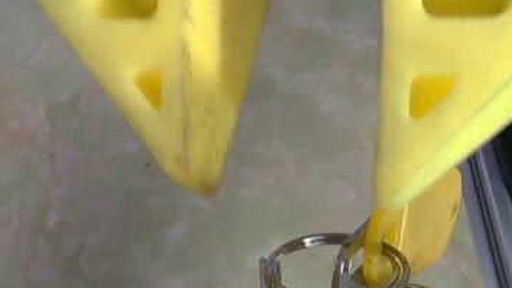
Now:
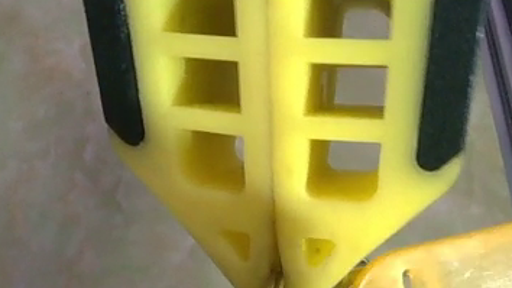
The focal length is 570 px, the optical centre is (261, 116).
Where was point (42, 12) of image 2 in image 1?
[9, 74]
